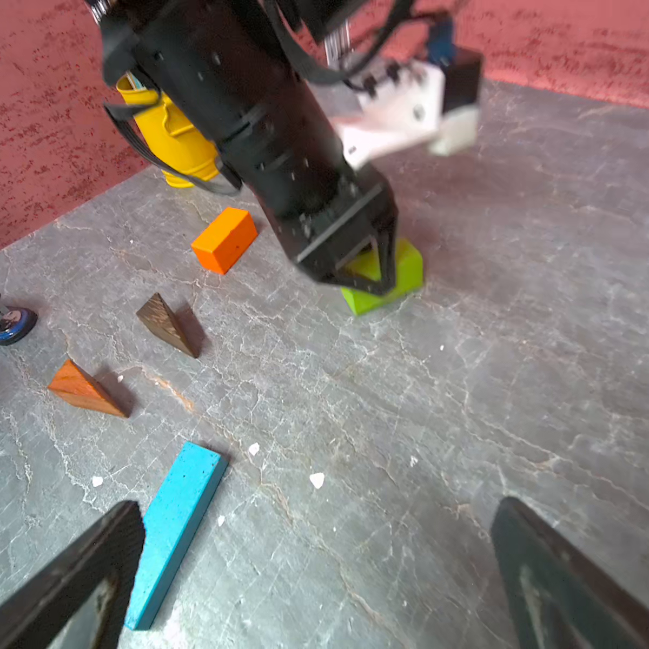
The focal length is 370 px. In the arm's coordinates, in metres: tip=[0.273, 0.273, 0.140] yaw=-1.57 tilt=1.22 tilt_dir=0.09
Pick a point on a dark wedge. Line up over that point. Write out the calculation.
Dark wedge: pixel (169, 325)
Spot straight below the gripper: (368, 601)
Gap right in the picture ≈ -0.140 m
Gap up in the picture ≈ 0.166 m
Picture right, in the arm's axes = (cos(yaw), sin(yaw)) = (cos(-1.57), sin(-1.57)) = (0.001, -1.000)
Picture up, in the arm's axes = (-sin(yaw), cos(yaw)) = (1.000, 0.001)
Move = gap right × picture right + gap up × picture up = -0.140 × (0.001, -1.000) + 0.166 × (1.000, 0.001) = (0.166, 0.140) m
Goal = tip + move = (0.273, 0.273) + (0.166, 0.140) = (0.439, 0.413) m
Distance to move = √(0.166² + 0.140²) = 0.217 m
Already lined up (within 0.02 m)? 0.217 ≥ 0.02, so no
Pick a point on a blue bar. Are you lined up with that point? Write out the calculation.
Blue bar: pixel (181, 517)
Spot straight below the gripper: (368, 601)
Gap right in the picture ≈ -0.105 m
Gap up in the picture ≈ 0.037 m
Picture right, in the arm's axes = (cos(yaw), sin(yaw)) = (cos(-1.57), sin(-1.57)) = (0.001, -1.000)
Picture up, in the arm's axes = (-sin(yaw), cos(yaw)) = (1.000, 0.001)
Move = gap right × picture right + gap up × picture up = -0.105 × (0.001, -1.000) + 0.037 × (1.000, 0.001) = (0.037, 0.105) m
Goal = tip + move = (0.273, 0.273) + (0.037, 0.105) = (0.310, 0.378) m
Distance to move = √(0.037² + 0.105²) = 0.111 m
Lined up (within 0.02 m)? 0.111 ≥ 0.02, so no
